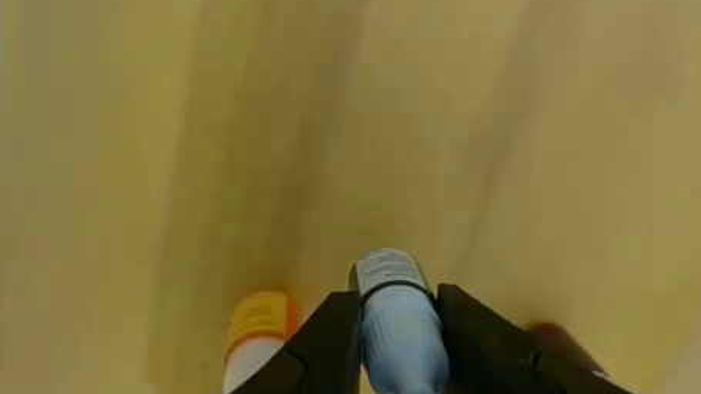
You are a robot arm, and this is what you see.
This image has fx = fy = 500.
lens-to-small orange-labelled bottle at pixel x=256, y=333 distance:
4.5 inches.
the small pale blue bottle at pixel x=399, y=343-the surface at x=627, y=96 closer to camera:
The small pale blue bottle at pixel x=399, y=343.
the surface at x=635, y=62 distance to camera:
5.0 inches.
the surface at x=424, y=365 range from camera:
3.3 inches.
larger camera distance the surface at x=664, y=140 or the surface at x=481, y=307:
The surface at x=664, y=140.
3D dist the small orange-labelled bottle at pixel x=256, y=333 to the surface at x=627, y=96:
4.4 inches.
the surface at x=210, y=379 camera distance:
5.3 inches.
